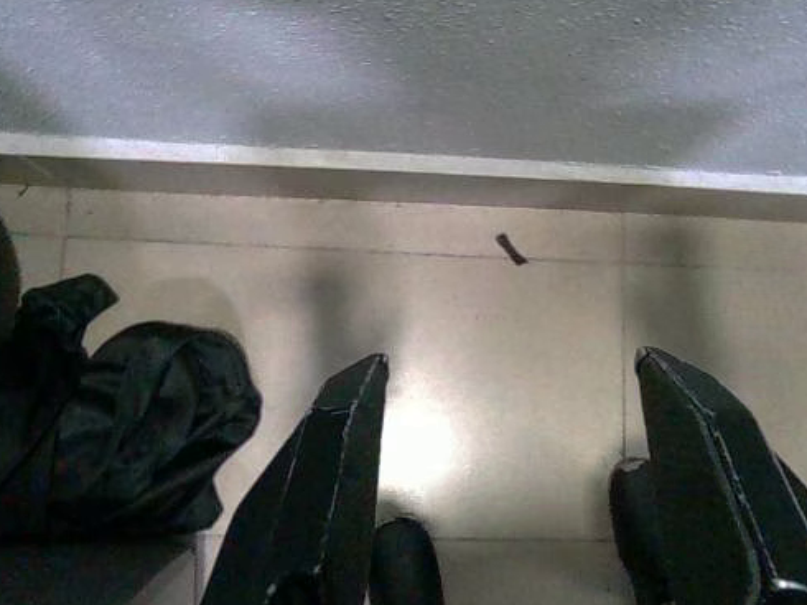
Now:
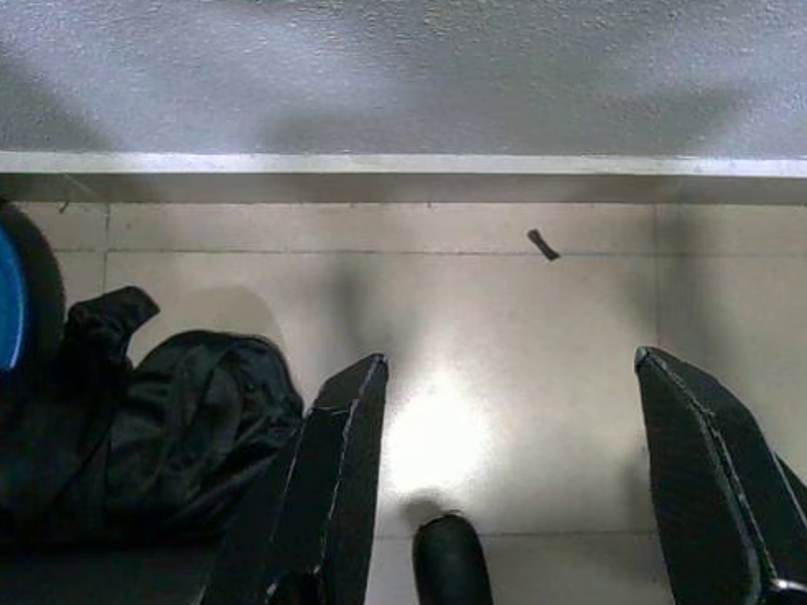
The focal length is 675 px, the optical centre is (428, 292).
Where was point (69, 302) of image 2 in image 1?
[24, 288]
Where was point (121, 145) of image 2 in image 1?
[80, 129]
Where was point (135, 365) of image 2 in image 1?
[90, 354]
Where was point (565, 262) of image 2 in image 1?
[532, 267]
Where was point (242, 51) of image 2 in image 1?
[202, 38]
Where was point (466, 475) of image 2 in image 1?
[423, 478]
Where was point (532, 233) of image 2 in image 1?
[500, 237]
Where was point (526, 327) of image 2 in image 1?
[490, 331]
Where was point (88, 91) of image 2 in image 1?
[43, 71]
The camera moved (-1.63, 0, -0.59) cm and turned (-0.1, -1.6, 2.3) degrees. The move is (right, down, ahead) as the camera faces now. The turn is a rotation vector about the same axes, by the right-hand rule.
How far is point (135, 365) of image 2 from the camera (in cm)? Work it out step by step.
Match in image 1: (90, 354)
Lens distortion: small
With the camera's turn undone = (90, 354) rotated by (0.1, 1.6, -2.3) degrees = (116, 365)
Disparity in x = 116 - 135 = -19 px
Pixels from centre = 116 - 428 = -312 px
Depth = (focal length · move right - pixels from centre · move ahead) / disparity = (675 · (-1.63) - (-312) · (-0.59)) / (-19) = (-1100.25 - 184.08) / (-19) = -1284.33 / (-19) = 67.6 cm
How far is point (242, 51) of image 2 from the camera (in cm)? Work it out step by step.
Match in image 1: (202, 38)
Lens distortion: small
With the camera's turn undone = (202, 38) rotated by (0.1, 1.6, -2.3) degrees = (213, 48)
Disparity in x = 213 - 242 = -29 px
Pixels from centre = 213 - 428 = -215 px
Depth = (focal length · move right - pixels from centre · move ahead) / disparity = (675 · (-1.63) - (-215) · (-0.59)) / (-29) = (-1100.25 - 126.85) / (-29) = -1227.1 / (-29) = 42.3 cm
